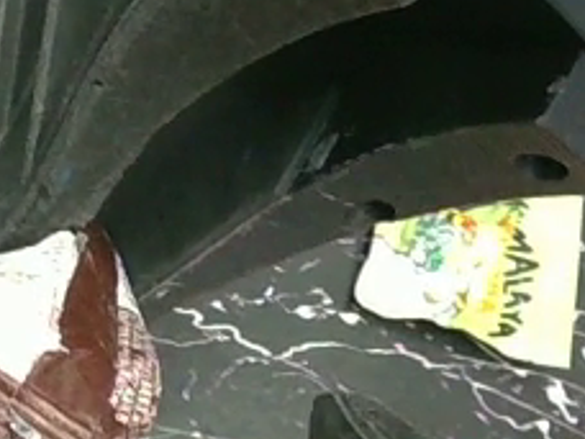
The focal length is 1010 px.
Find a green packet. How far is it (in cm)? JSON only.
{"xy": [488, 273], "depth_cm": 47.6}
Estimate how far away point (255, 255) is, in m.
0.183
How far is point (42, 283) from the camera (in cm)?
15.4
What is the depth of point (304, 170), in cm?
16.8
